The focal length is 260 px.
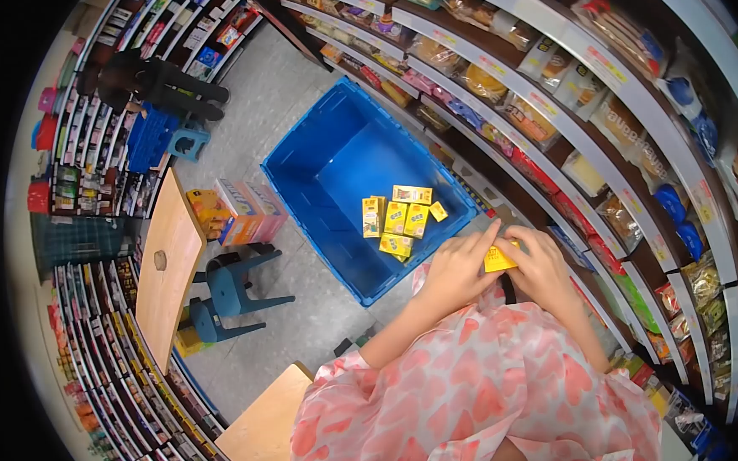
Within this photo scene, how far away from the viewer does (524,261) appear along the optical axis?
0.284m

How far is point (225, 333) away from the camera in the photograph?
64.01 inches

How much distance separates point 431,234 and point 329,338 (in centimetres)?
125.5

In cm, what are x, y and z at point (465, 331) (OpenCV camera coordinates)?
(9.9, 10.7, 24.2)

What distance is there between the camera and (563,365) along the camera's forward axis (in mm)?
179

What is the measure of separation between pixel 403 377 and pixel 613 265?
878 millimetres

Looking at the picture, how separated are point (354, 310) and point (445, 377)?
151.3cm

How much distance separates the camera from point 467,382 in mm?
189

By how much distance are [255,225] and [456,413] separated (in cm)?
158.8

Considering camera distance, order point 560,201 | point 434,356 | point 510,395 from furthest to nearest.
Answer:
point 560,201
point 434,356
point 510,395

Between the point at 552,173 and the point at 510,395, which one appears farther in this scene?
the point at 552,173

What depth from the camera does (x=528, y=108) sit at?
49.4 centimetres

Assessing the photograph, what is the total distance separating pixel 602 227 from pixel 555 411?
0.613 m

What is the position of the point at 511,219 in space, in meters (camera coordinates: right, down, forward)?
(0.740, -0.058, 1.203)

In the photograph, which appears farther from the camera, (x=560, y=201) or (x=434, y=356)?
(x=560, y=201)

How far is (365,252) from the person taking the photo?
3.104ft

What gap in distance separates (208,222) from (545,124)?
1.514 m

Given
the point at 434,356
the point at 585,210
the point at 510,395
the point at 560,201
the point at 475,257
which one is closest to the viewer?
the point at 510,395

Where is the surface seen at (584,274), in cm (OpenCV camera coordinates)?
(110.2, 23.0, 97.3)

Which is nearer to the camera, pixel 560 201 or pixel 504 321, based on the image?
pixel 504 321

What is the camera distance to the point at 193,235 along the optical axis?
1.021 metres

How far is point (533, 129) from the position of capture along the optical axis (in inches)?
20.17

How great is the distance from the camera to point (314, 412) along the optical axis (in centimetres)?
21.0
